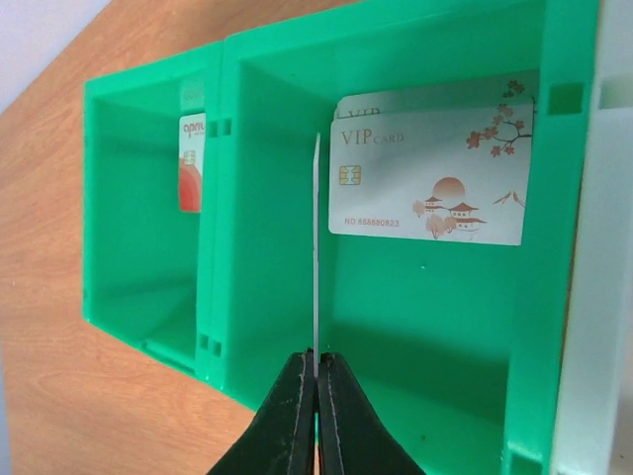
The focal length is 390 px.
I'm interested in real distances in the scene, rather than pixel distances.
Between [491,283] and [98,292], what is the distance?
21.5 cm

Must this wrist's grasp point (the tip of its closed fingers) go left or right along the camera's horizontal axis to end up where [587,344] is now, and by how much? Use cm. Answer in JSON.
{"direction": "right", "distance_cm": 6.0}

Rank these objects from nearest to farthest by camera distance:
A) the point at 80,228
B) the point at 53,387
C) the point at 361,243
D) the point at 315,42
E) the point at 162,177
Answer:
1. the point at 315,42
2. the point at 361,243
3. the point at 162,177
4. the point at 80,228
5. the point at 53,387

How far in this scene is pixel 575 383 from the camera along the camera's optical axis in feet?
0.28

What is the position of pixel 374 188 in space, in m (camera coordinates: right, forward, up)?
(0.027, 0.175, 0.021)

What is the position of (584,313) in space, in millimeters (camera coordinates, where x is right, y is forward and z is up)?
(60, 85, -17)

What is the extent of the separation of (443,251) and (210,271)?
0.342 ft

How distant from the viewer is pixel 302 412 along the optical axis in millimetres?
67

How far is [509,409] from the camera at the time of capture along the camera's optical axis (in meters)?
0.10

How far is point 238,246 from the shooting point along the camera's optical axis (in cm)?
15.4

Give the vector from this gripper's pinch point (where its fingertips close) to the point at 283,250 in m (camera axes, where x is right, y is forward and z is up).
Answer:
(-0.014, 0.080, 0.027)

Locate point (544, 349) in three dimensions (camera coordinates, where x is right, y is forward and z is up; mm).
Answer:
(54, 91, -27)

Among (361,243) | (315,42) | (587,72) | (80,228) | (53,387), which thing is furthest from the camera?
(53,387)

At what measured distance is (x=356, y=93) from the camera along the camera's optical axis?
0.18m

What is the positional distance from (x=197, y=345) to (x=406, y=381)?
10.3cm

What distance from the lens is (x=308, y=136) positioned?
181 millimetres

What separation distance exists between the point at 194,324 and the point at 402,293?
152 mm

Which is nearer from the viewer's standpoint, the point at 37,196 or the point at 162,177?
the point at 162,177

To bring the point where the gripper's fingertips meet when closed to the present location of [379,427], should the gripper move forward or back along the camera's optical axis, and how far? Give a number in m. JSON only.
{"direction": "back", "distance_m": 0.036}

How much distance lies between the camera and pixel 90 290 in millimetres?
227

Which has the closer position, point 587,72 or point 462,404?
point 587,72

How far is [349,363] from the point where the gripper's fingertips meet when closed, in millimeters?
122

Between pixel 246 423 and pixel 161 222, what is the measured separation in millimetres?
149

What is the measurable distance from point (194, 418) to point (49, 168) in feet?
1.10

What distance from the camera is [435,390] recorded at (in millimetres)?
184

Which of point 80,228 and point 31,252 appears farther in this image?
point 31,252

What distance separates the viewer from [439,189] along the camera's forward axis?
15.8 cm
